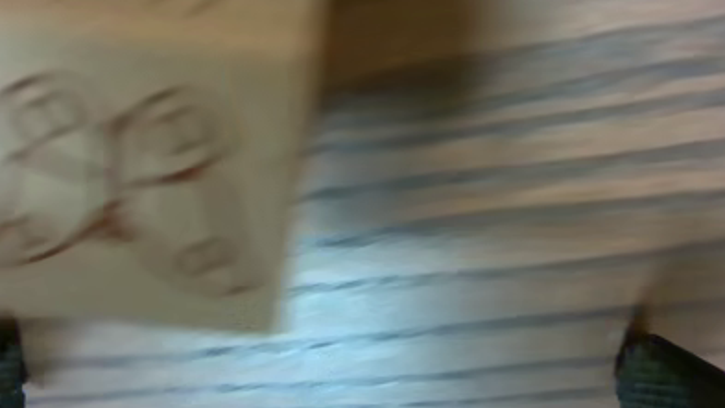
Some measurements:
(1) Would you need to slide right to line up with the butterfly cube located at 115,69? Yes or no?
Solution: no
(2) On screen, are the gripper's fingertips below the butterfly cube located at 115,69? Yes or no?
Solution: yes
